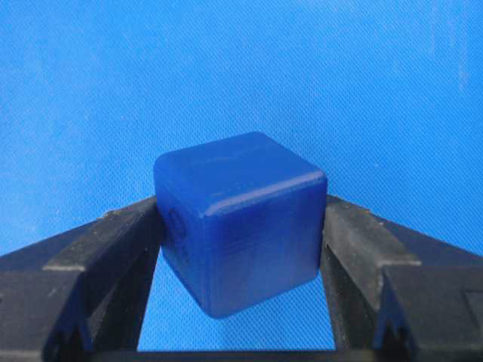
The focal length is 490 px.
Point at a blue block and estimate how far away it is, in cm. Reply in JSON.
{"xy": [240, 222], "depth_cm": 12.3}
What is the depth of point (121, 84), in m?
0.217
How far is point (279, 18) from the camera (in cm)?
22.6
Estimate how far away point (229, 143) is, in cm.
15.3
